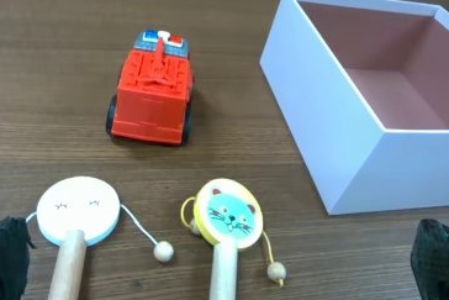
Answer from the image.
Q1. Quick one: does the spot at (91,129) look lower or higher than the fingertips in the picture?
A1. higher

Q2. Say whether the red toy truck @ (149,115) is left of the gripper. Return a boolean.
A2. true

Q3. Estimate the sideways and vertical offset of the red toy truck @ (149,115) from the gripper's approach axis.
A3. left: 5.1 centimetres / down: 6.3 centimetres

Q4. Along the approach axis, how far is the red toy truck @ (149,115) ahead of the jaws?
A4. 17.6 centimetres

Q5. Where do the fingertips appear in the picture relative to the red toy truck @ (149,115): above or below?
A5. below

